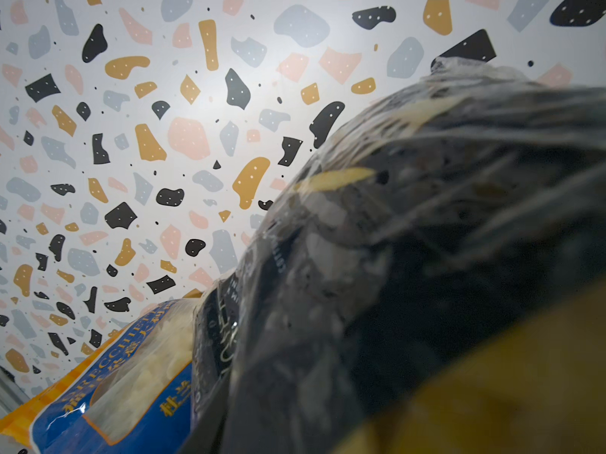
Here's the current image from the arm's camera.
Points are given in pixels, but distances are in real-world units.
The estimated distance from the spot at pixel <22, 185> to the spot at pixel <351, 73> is 54 cm.
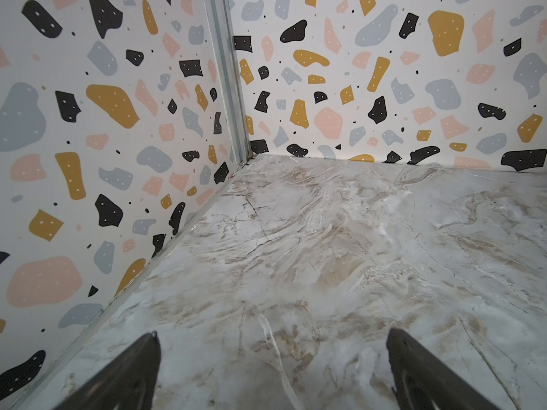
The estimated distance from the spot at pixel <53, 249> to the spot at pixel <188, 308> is 16 cm.
